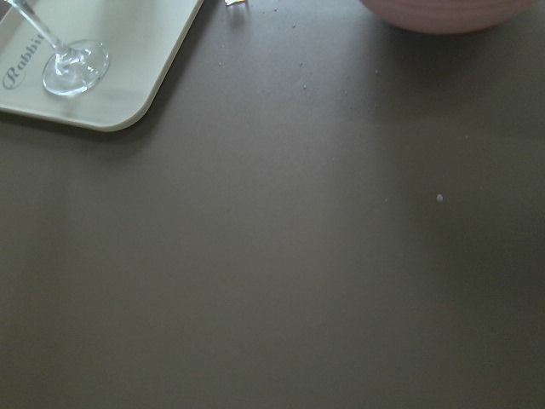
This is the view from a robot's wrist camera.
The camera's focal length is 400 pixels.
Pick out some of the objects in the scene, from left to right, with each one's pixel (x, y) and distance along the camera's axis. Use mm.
1. clear wine glass: [74, 68]; 394 mm
2. white serving tray: [142, 38]; 406 mm

